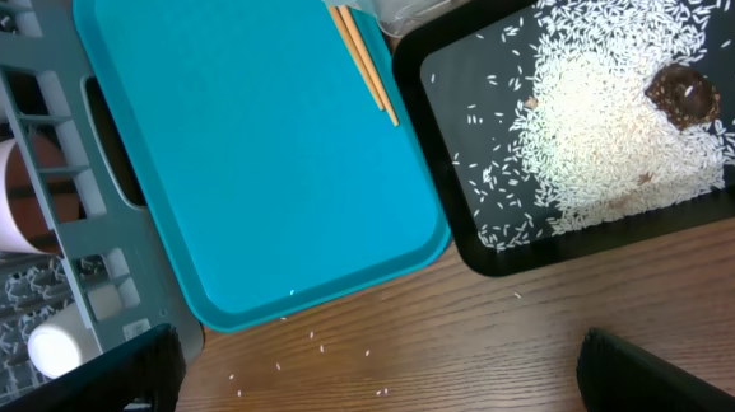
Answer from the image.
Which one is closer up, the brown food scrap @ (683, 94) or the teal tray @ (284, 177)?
The brown food scrap.
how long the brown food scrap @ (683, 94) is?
43 mm.
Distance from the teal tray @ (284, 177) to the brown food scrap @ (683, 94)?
312 mm.
